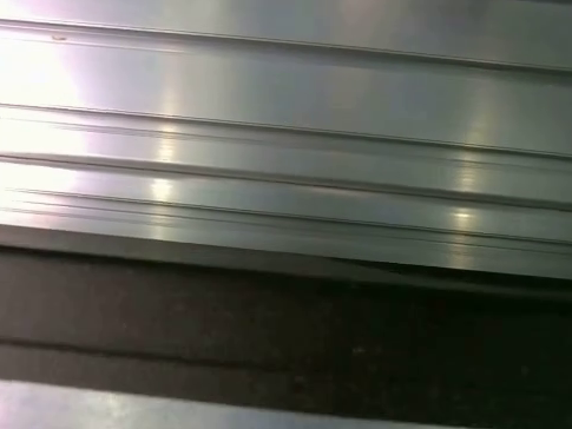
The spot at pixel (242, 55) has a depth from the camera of 9 inches.
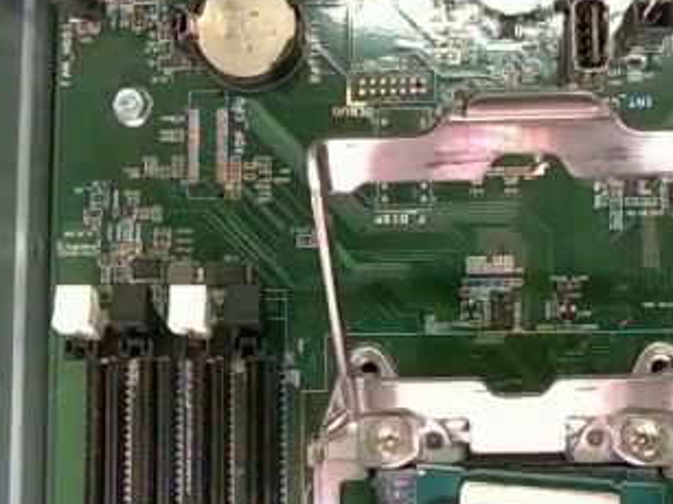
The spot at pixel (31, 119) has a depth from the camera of 7 inches.
